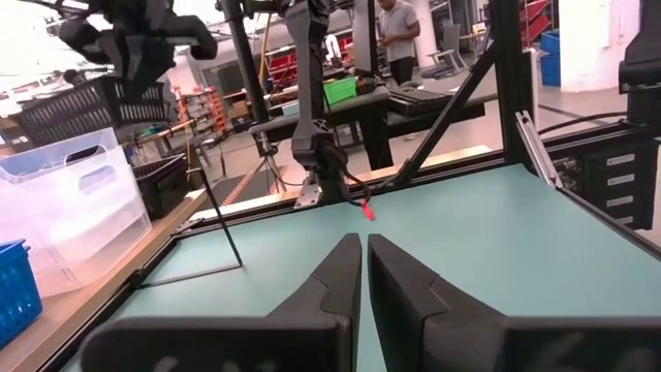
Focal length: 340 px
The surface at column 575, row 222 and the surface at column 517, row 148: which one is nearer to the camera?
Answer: The surface at column 575, row 222.
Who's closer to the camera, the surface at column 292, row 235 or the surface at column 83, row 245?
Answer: The surface at column 83, row 245.
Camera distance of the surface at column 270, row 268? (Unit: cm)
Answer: 53.6 centimeters.
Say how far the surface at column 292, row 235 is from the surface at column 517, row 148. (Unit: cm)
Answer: 44.4 centimeters.
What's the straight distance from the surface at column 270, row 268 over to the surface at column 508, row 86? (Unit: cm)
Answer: 51.5 centimeters.
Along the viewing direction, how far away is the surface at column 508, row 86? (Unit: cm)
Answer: 58.5 centimeters.
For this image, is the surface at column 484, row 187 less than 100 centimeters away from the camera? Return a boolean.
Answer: True
